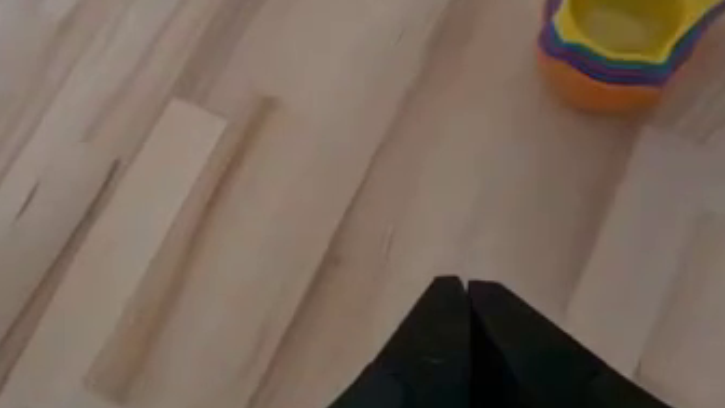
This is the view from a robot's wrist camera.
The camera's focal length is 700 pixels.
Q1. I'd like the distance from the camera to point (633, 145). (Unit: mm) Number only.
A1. 405

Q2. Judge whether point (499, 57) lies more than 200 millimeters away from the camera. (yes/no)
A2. yes

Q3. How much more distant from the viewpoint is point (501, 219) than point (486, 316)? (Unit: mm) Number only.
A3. 317

